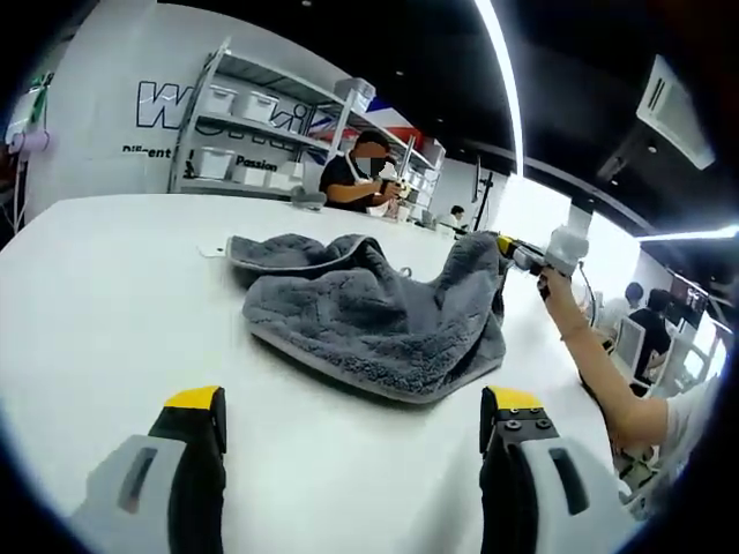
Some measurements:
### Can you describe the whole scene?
A fuzzy grey towel sits bunched up on a white table, with two yellow-tipped gripper jaws in the foreground and another hand-held device touching the towel from the right. Behind it, a person in a dark cap is near metal shelves holding white bins, and other people are seated further back. The room has a dark ceiling with bright strip lights and large lettering on the wall.

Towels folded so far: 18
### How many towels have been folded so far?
18 towels

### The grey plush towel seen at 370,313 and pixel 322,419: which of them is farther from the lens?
The grey plush towel seen at 370,313 is deeper.

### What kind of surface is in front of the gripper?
A smooth white tabletop

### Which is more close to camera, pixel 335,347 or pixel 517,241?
Pixel 335,347.

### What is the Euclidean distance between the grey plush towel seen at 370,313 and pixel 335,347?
Just about 0.065m.

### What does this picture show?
A crumpled grey towel lies on a white table in front of a gripper with yellow-tipped jaws, with people in the room beyond.

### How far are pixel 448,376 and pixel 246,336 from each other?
Just about 0.169m.

